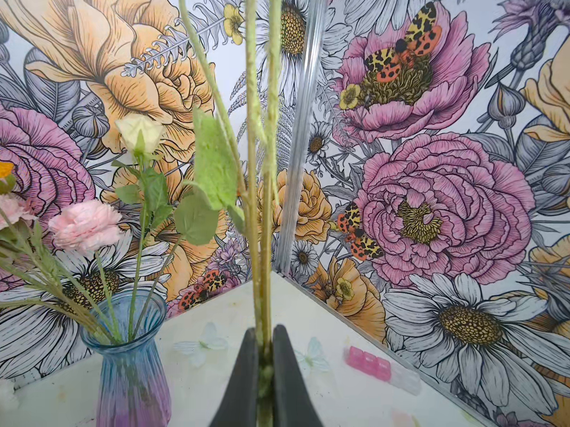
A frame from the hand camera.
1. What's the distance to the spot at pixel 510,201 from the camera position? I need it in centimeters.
about 48.1 centimeters
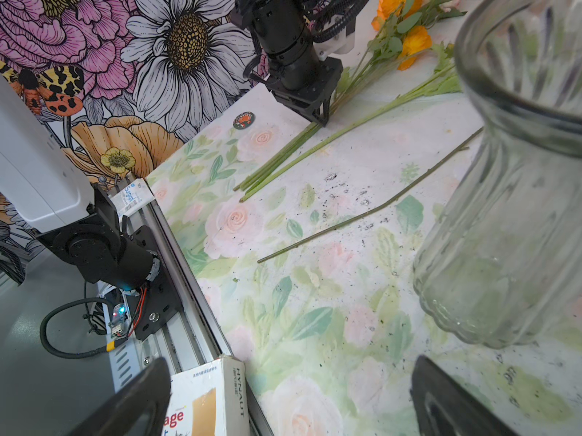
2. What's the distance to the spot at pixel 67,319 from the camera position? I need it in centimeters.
about 39.1 centimeters
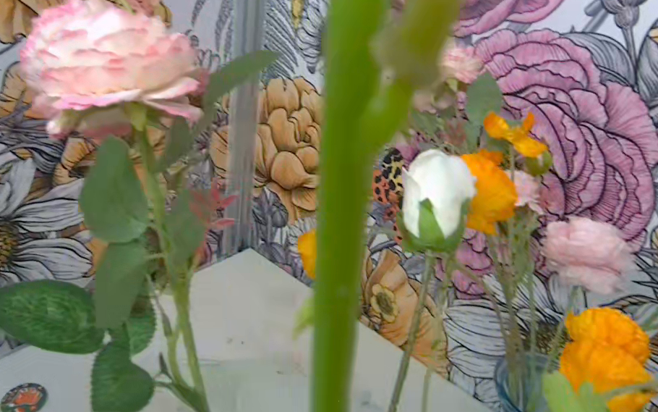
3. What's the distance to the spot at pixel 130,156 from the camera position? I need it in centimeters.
about 19.7 centimeters
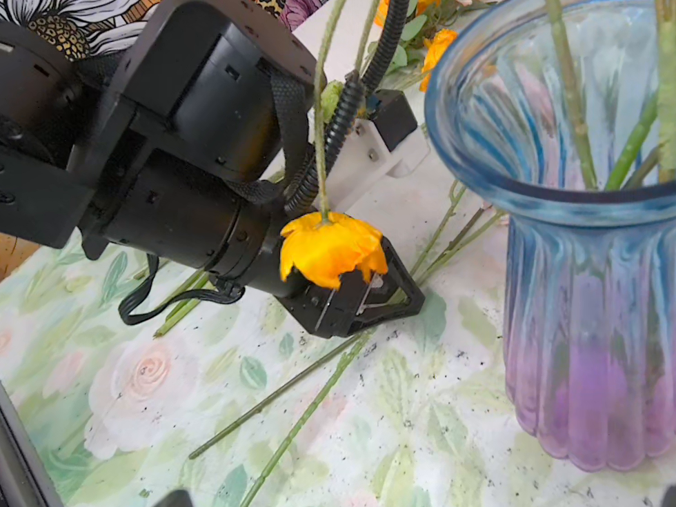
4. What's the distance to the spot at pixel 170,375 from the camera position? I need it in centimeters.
about 43.2 centimeters
